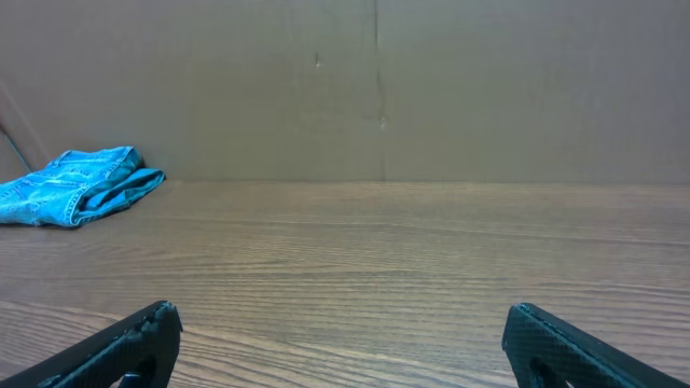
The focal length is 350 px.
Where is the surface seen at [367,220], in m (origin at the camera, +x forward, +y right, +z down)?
(0.519, 0.037, 0.041)

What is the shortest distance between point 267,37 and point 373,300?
1.486 ft

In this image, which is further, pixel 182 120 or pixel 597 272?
pixel 182 120

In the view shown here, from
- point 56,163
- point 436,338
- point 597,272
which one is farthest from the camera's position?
point 56,163

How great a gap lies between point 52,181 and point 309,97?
54.0 centimetres

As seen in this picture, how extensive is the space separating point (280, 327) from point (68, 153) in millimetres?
709

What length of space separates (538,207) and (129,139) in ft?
2.616

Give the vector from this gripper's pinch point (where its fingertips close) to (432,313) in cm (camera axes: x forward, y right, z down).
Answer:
(24.7, 8.9, 8.3)

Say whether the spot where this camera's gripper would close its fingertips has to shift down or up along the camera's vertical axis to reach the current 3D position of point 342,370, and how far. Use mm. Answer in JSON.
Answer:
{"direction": "down", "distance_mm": 115}

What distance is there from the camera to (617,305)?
1.065 ft

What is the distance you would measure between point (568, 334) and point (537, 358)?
0.013 m

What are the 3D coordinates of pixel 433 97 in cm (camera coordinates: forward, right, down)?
(55.6, 14.6, -15.1)

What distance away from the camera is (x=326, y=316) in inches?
13.87

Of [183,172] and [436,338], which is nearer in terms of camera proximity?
[436,338]

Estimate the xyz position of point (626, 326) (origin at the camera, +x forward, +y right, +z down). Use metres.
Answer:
(0.304, 0.250, 0.117)

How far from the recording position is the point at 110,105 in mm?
724

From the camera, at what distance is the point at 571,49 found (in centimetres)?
48.1

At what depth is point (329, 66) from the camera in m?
0.574

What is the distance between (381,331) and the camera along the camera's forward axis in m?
0.328

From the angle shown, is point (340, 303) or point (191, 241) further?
point (191, 241)

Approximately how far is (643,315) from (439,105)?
370 millimetres

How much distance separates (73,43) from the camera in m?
0.676

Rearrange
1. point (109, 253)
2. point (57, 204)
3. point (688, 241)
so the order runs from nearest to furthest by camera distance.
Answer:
point (688, 241) < point (109, 253) < point (57, 204)

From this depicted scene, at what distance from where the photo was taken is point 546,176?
56.4 cm

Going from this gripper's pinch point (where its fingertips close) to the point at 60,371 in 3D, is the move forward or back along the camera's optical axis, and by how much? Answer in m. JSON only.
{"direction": "back", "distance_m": 0.037}

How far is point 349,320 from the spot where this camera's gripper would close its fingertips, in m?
0.266

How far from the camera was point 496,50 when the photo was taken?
1.655 feet
